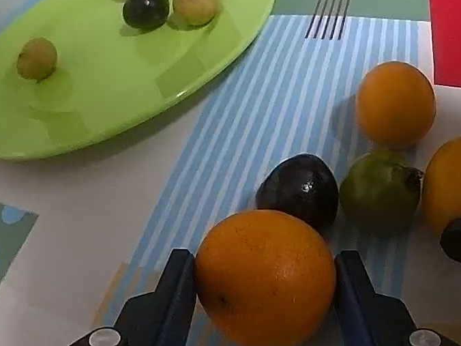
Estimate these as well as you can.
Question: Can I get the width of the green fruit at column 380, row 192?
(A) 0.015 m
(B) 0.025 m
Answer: B

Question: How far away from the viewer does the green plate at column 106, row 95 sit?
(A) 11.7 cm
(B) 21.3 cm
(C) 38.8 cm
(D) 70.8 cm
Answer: B

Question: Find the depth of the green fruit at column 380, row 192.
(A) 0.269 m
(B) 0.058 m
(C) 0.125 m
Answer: C

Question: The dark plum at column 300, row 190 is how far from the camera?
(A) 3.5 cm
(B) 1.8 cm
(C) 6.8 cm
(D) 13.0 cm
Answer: D

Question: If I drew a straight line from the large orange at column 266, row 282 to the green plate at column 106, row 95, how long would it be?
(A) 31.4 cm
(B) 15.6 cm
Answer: B

